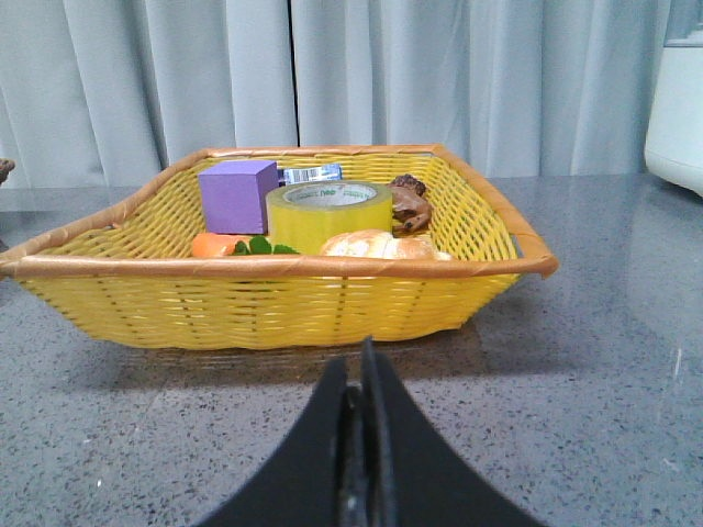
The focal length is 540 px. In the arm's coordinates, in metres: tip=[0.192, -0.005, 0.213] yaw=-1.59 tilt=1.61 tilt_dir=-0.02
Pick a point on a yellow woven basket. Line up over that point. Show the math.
Yellow woven basket: pixel (276, 298)
Spot straight below the gripper: below the image
Offset right in the image ≈ -0.045 m
Offset up in the image ≈ 0.156 m
Image right, in the arm's axes = (cos(yaw), sin(yaw)) = (cos(-1.59), sin(-1.59)) = (-0.019, -1.000)
Image up, in the arm's axes = (-sin(yaw), cos(yaw)) = (1.000, -0.019)
Move = offset right × image right + offset up × image up = -0.045 × (-0.019, -1.000) + 0.156 × (1.000, -0.019) = (0.157, 0.042) m
New position = tip + move = (0.192, -0.005) + (0.157, 0.042) = (0.349, 0.037) m
Distance to move = √(0.157² + 0.042²) = 0.163 m
Lined up already (within 0.02 m)? 0.163 ≥ 0.02, so no
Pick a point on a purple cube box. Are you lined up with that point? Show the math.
Purple cube box: pixel (238, 197)
Spot straight below the gripper: below the image
Offset right in the image ≈ -0.113 m
Offset up in the image ≈ 0.399 m
Image right, in the arm's axes = (cos(yaw), sin(yaw)) = (cos(-1.59), sin(-1.59)) = (-0.019, -1.000)
Image up, in the arm's axes = (-sin(yaw), cos(yaw)) = (1.000, -0.019)
Move = offset right × image right + offset up × image up = -0.113 × (-0.019, -1.000) + 0.399 × (1.000, -0.019) = (0.401, 0.105) m
New position = tip + move = (0.192, -0.005) + (0.401, 0.105) = (0.593, 0.100) m
Distance to move = √(0.401² + 0.105²) = 0.415 m
Lined up (within 0.02 m)? 0.415 ≥ 0.02, so no
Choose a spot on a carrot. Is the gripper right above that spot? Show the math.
Carrot: pixel (221, 245)
Spot straight below the gripper: below the image
Offset right in the image ≈ -0.096 m
Offset up in the image ≈ 0.255 m
Image right, in the arm's axes = (cos(yaw), sin(yaw)) = (cos(-1.59), sin(-1.59)) = (-0.019, -1.000)
Image up, in the arm's axes = (-sin(yaw), cos(yaw)) = (1.000, -0.019)
Move = offset right × image right + offset up × image up = -0.096 × (-0.019, -1.000) + 0.255 × (1.000, -0.019) = (0.257, 0.091) m
New position = tip + move = (0.192, -0.005) + (0.257, 0.091) = (0.449, 0.086) m
Distance to move = √(0.257² + 0.091²) = 0.273 m
Lined up (within 0.02 m)? 0.273 ≥ 0.02, so no
